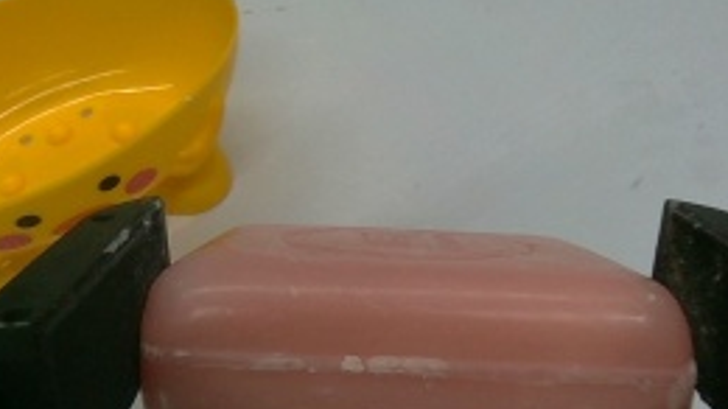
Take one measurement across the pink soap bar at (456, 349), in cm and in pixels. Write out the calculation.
True size ≈ 6.8 cm
Opposite edges: (143, 338), (689, 358)
Apparent size = √((689 - 143)² + (358 - 338)²) = 546 px
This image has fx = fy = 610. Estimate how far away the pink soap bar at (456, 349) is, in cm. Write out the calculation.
Depth = focal length · true size / apparent size = 610 · 6.8 / 546 = 7.6 cm
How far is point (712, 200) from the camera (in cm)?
19.7
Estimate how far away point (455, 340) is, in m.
0.07
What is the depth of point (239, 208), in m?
0.20
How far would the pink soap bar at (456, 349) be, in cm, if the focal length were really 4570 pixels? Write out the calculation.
Depth = focal length · true size / apparent size = 4570 · 6.8 / 546 = 56.9 cm
